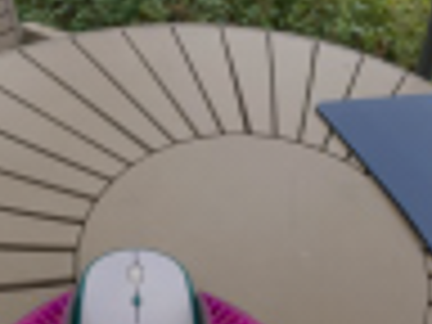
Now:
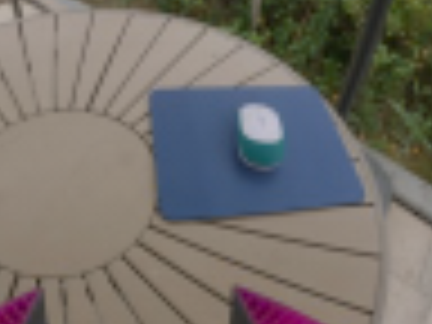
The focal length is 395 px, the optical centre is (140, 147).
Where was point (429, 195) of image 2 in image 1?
out of view
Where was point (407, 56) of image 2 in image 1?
hidden
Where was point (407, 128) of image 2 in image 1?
out of view
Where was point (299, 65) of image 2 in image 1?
hidden
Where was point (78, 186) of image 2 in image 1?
[311, 244]
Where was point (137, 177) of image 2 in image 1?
[377, 214]
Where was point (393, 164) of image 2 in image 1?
hidden
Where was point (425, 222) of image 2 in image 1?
out of view
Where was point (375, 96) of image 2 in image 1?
hidden
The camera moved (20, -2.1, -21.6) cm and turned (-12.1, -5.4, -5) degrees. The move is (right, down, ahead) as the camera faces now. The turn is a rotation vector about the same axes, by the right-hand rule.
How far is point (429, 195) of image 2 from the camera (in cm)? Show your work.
Match in image 1: out of view, so can't triangulate
Depth ≈ 127.5 cm
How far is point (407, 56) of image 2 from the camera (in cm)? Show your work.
Match in image 1: hidden, so can't triangulate
Depth ≈ 125.8 cm
